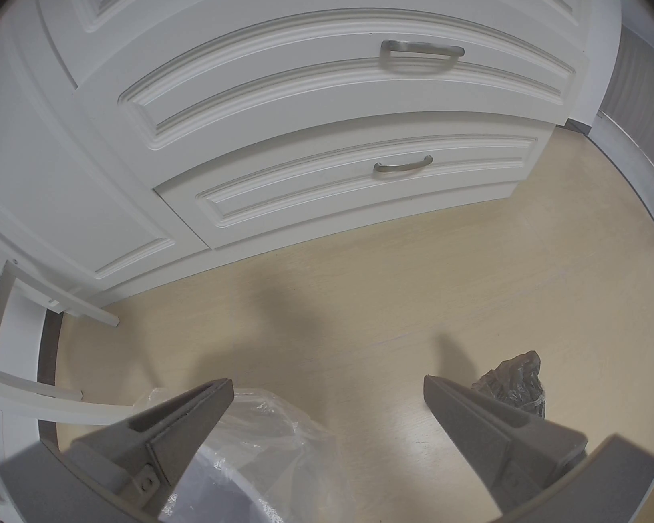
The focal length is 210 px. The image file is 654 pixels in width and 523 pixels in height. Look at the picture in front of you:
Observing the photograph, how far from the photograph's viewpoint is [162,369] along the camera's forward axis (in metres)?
0.362

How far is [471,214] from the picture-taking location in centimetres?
46.7

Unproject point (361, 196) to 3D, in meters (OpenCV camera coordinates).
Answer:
(0.066, -0.123, 0.384)

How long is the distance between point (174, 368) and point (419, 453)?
0.523 metres

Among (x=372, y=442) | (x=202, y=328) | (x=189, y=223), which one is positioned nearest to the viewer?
(x=372, y=442)

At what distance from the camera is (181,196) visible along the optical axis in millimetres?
284

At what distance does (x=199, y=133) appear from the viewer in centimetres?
20.8

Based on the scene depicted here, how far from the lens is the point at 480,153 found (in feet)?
1.080

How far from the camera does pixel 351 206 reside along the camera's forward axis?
0.400m

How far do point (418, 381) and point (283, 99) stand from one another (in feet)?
1.492

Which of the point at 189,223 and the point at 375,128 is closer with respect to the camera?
the point at 375,128

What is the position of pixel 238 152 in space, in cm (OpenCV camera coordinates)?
(-12.1, -15.1, 25.6)

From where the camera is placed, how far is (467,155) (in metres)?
0.332

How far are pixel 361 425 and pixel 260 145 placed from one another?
454 millimetres

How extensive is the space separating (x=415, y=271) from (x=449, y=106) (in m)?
0.301

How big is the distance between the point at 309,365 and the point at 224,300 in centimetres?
24.3

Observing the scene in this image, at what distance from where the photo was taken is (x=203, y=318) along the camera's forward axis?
1.366 ft

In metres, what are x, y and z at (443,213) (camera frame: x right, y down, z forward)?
(0.291, -0.124, 0.476)

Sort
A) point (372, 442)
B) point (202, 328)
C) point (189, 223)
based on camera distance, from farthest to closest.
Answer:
point (202, 328)
point (189, 223)
point (372, 442)

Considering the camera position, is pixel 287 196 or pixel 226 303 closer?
pixel 287 196

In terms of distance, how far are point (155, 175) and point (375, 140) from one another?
0.322 meters

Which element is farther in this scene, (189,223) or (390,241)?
(390,241)

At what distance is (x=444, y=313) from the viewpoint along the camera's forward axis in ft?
1.176
